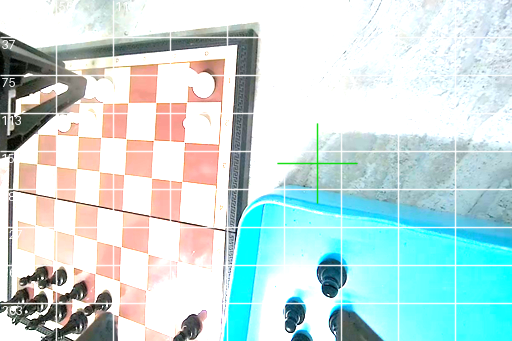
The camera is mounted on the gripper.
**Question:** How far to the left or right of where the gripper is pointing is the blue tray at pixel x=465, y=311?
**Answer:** 0.146 meters right

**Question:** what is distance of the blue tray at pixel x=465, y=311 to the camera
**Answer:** 0.171 meters

